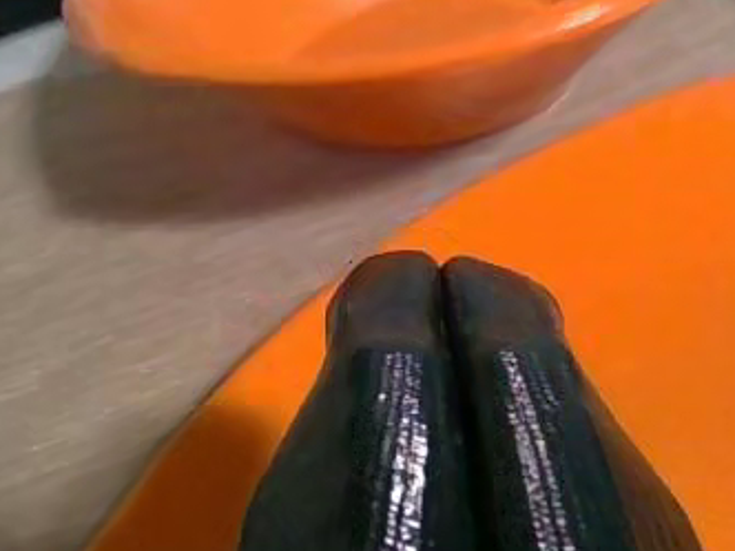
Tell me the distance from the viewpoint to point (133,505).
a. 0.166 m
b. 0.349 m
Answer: a. 0.166 m
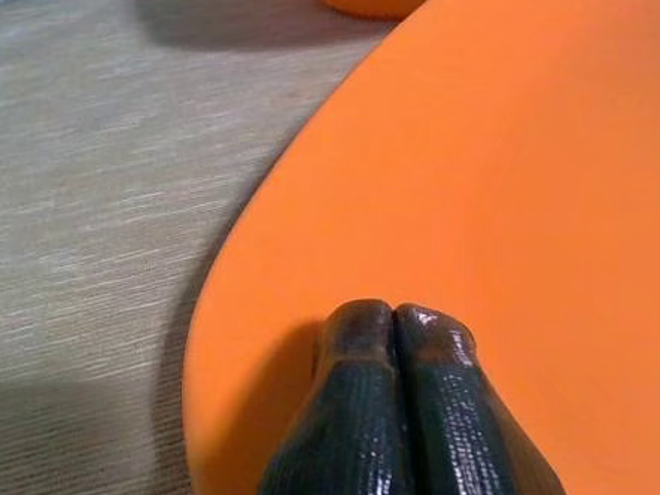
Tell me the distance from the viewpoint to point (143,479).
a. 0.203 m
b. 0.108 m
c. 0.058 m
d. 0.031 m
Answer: b. 0.108 m
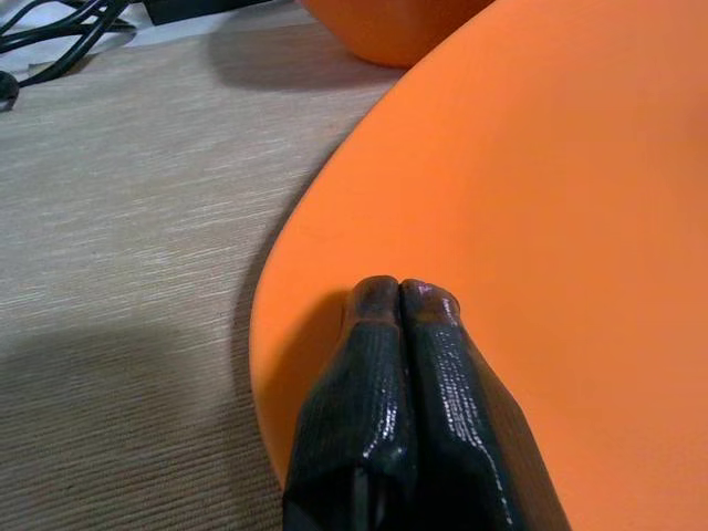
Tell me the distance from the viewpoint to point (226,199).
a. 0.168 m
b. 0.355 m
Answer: a. 0.168 m
